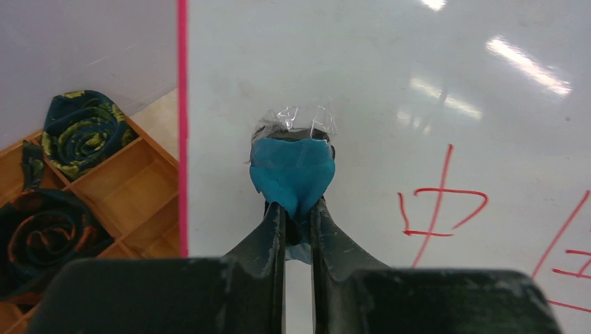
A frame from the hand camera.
(1) Does the whiteboard at 458,74 lie closer than 0.06 m to the tips of the claw?
Solution: No
